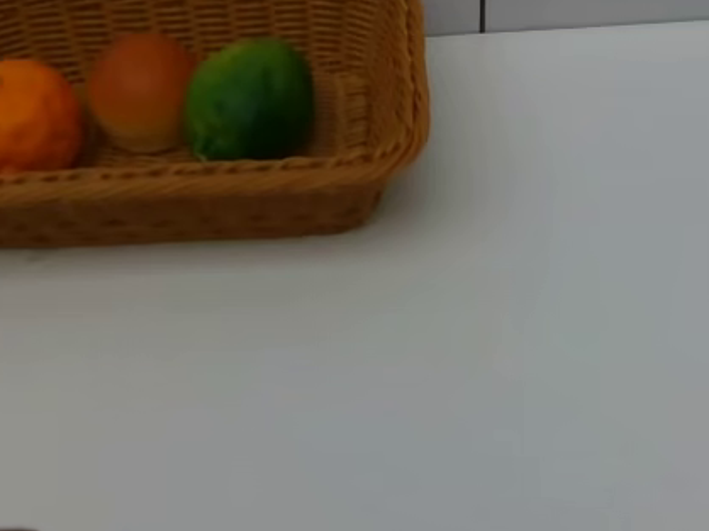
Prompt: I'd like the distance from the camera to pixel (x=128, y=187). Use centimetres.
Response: Roughly 49.5 centimetres from the viewpoint.

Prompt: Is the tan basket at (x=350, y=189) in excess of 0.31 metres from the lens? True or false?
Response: True.

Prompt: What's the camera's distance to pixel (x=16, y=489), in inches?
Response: 17.9 inches or so.

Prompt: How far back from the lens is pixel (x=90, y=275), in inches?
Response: Looks like 21.5 inches.

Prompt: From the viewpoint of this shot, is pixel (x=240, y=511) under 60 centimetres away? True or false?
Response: True.

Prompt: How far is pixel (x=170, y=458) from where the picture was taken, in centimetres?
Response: Somewhere near 45.7 centimetres.

